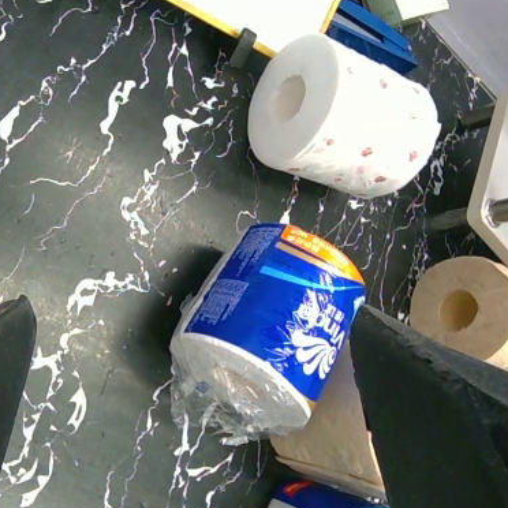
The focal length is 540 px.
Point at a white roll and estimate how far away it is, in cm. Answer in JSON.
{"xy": [336, 119], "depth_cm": 38.6}
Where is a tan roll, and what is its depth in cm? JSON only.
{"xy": [475, 306], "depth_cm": 49.7}
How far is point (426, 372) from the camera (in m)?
0.098
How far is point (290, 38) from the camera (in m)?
0.455
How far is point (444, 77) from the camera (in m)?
0.651
